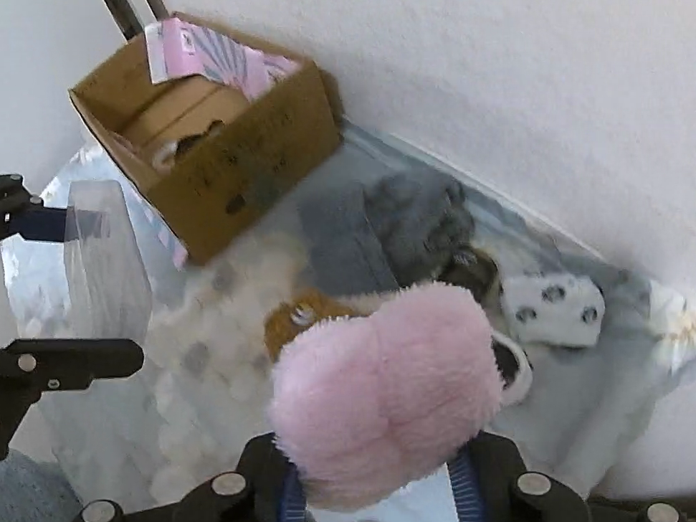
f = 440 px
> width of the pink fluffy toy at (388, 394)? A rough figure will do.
2 inches
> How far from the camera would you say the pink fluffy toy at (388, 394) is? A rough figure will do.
3 inches
